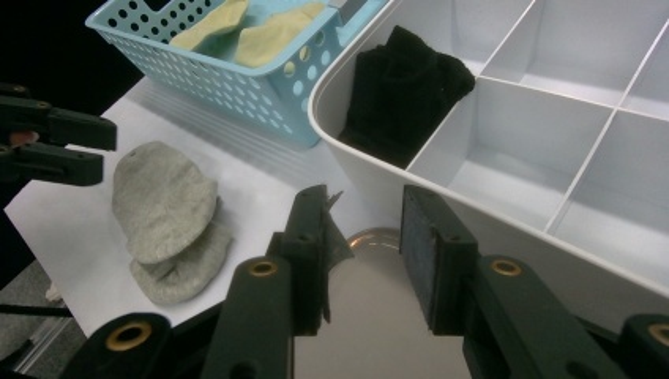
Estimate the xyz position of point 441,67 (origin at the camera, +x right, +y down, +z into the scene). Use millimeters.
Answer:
(51, -59, 164)

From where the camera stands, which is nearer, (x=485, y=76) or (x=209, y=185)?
(x=485, y=76)

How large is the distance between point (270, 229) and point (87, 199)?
0.685 feet

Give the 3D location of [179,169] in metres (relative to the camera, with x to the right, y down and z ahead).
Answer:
(-0.121, -0.016, 0.269)

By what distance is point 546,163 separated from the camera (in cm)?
19.1

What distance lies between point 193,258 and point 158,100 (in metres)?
0.227

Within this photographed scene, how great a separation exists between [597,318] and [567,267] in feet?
0.109

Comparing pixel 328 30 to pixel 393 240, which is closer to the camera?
pixel 393 240

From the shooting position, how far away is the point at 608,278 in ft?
0.315

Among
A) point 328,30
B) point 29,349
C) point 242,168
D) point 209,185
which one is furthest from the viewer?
point 29,349

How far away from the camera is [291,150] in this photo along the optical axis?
26.9 cm

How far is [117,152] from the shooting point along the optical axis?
34.6 centimetres

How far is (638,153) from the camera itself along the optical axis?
0.150 m

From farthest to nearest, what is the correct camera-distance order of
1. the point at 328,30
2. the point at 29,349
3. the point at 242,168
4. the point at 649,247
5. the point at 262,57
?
the point at 29,349 → the point at 262,57 → the point at 242,168 → the point at 328,30 → the point at 649,247

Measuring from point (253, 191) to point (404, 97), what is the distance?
0.472 feet

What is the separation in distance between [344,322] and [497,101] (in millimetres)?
141

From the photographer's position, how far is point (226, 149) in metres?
0.296

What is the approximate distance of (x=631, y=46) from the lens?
0.620 ft

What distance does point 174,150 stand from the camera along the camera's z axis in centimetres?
28.5

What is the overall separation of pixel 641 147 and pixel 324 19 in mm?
169

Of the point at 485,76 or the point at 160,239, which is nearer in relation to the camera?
the point at 485,76

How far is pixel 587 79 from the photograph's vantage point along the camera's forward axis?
21.4 centimetres

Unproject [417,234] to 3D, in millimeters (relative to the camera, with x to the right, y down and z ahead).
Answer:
(22, 12, 91)
